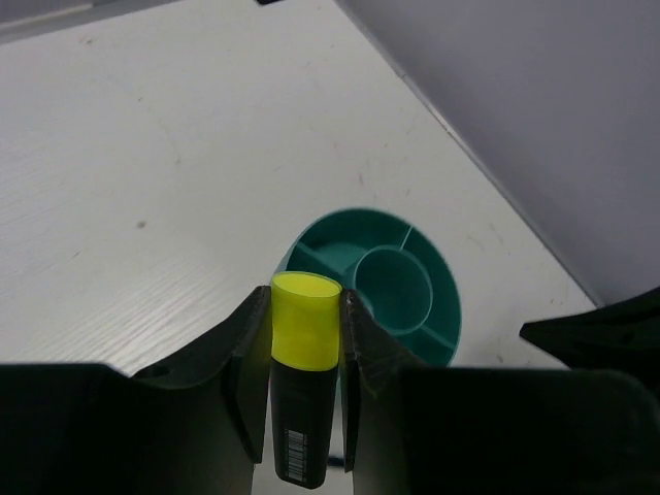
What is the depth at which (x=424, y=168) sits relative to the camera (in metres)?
0.50

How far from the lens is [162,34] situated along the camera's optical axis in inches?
17.11

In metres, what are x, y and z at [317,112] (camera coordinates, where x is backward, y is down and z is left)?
(-0.471, -0.161, 0.006)

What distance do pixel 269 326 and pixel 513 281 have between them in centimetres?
43.5

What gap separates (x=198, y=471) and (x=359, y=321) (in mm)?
54

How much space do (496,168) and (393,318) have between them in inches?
14.01

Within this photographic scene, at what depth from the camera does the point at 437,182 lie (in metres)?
0.50

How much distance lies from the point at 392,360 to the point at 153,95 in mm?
414

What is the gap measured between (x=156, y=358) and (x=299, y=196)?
20.6 centimetres

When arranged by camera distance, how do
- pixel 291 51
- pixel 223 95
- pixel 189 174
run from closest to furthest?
pixel 189 174 < pixel 223 95 < pixel 291 51

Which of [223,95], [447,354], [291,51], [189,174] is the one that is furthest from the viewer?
[291,51]

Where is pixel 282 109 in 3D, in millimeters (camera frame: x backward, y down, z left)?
(-455, -160, 45)

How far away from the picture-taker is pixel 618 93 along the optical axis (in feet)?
1.42

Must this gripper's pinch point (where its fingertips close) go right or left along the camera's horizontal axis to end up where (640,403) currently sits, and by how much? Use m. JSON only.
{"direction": "right", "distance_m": 0.031}

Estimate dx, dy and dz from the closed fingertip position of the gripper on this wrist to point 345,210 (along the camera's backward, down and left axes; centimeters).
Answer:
(-17.3, -4.9, -2.4)

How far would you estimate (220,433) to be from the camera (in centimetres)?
6.8

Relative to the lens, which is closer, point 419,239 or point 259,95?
point 419,239

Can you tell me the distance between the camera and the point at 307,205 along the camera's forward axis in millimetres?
422

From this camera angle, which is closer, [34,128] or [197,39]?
[34,128]

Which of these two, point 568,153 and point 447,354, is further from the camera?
point 568,153

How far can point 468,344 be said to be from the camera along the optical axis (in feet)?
1.40

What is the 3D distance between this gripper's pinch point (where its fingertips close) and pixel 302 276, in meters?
0.008

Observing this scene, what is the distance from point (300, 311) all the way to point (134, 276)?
0.25 metres

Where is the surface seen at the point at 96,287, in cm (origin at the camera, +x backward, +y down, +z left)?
(-32.6, 2.9, 18.3)

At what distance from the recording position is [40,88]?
0.37m

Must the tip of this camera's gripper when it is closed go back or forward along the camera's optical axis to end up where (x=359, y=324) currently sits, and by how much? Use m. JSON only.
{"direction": "back", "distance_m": 0.045}

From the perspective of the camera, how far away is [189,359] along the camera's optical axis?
0.08m
